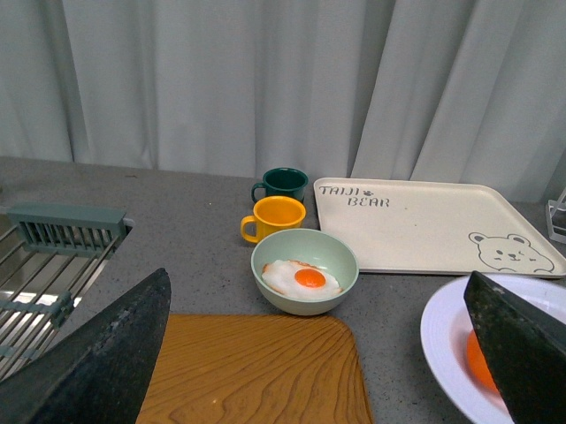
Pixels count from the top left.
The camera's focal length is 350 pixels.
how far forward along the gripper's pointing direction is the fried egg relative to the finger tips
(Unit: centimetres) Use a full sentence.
Along where the gripper points, the separation between its tips and the fried egg is 27.4 centimeters.
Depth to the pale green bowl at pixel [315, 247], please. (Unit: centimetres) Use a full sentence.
The distance between the camera and the pale green bowl comes out to 49.2 centimeters.
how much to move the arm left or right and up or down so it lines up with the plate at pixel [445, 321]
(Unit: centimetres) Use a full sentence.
The gripper is lined up with the plate at pixel [445, 321] once it moves 17.8 centimeters right and 24.0 centimeters down.
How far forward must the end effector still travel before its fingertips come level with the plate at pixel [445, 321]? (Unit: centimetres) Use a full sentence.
The gripper's remaining advance to be level with the plate at pixel [445, 321] is 21.0 centimeters.
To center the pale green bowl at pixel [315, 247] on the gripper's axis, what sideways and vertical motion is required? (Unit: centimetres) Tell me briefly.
Go 3.6 centimeters right and 21.6 centimeters down.
